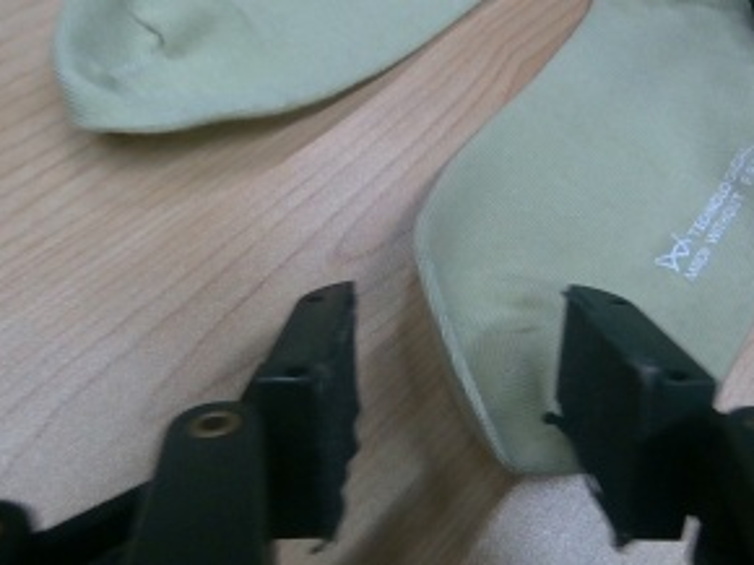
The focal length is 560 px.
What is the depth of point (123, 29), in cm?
13.5
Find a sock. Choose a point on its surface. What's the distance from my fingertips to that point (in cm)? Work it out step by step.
Where the fingertips would meet: pixel (459, 345), depth: about 11.2 cm
Sock: pixel (627, 188), depth: about 14.1 cm
Forward = object depth - fingertip depth = 14.1 - 11.2 = 2.9 cm
Right of the fingertips: about 4.5 cm
Down from the fingertips: about -3.8 cm
Straight-line distance = sqrt(forward^2 + right^2 + down^2) = sqrt(2.9^2 + 4.5^2 + (-3.8)^2) = 6.6 cm
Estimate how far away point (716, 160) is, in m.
0.146
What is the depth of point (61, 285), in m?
0.111
